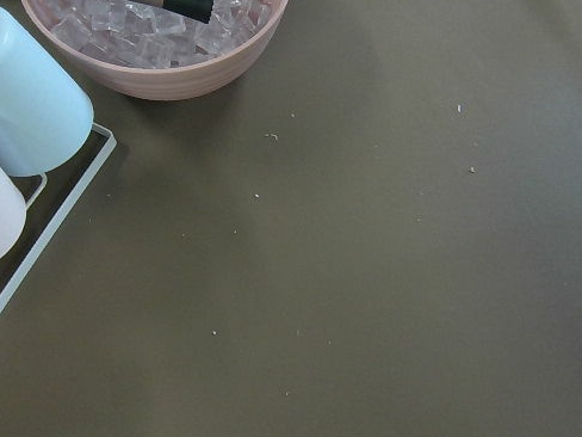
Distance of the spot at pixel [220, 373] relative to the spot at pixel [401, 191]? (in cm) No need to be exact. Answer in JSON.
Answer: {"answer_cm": 20}
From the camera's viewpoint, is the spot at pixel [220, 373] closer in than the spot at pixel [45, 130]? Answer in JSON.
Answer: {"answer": false}
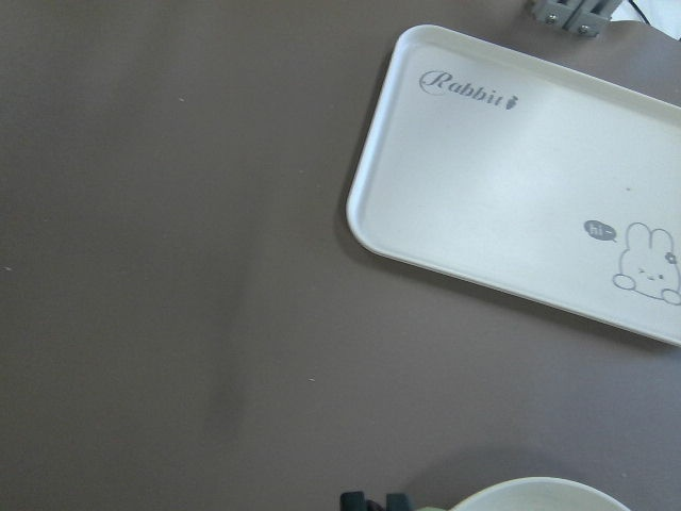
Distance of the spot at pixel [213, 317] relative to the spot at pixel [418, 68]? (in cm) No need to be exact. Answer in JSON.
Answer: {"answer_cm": 27}
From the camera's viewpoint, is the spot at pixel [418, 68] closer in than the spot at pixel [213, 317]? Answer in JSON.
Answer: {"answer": false}
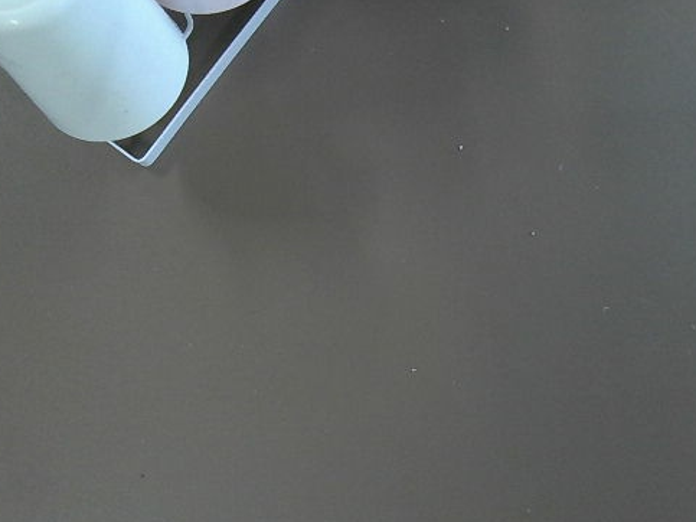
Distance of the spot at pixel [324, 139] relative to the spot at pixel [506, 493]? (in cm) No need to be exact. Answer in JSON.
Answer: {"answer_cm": 23}
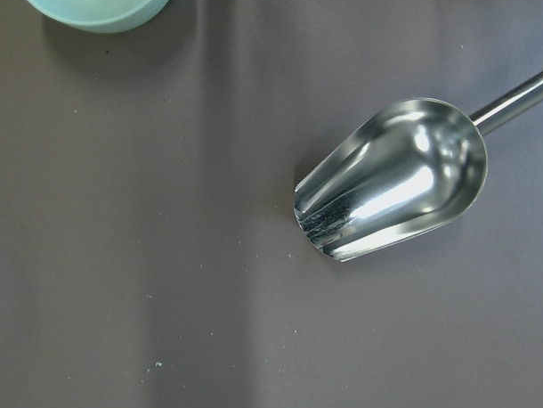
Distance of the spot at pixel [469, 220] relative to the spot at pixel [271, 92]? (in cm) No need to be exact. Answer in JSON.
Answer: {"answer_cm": 19}
